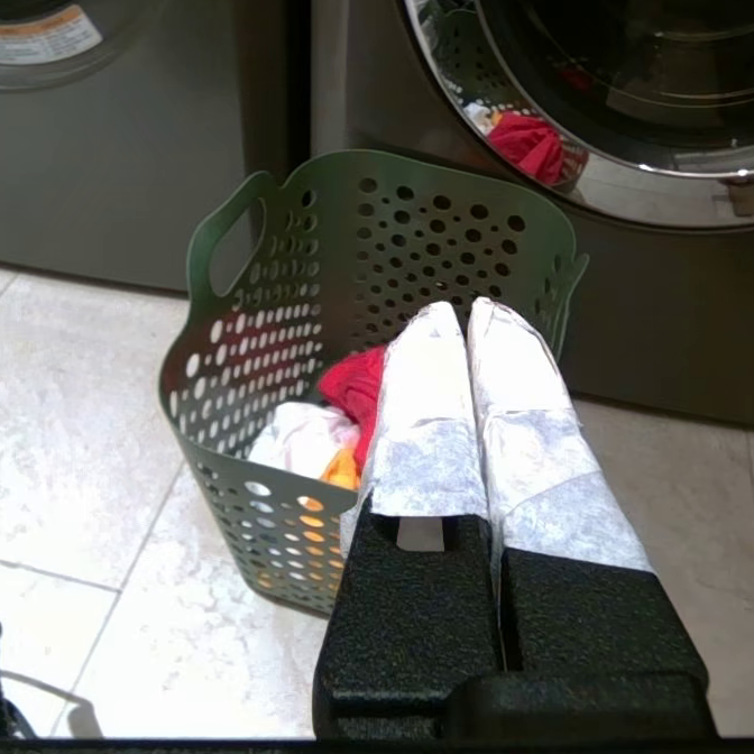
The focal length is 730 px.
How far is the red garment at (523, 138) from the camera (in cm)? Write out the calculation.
Actual size: about 7.4 cm
Edges: (499, 121), (562, 167)
Size in the image = sqrt((562 - 499)^2 + (167 - 121)^2) = 78 px
Depth = focal length * actual size / size in the image = 730 * 7.4 / 78 = 69.3 cm
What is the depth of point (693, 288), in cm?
77.4
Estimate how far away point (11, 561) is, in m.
0.728
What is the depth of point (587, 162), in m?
0.677
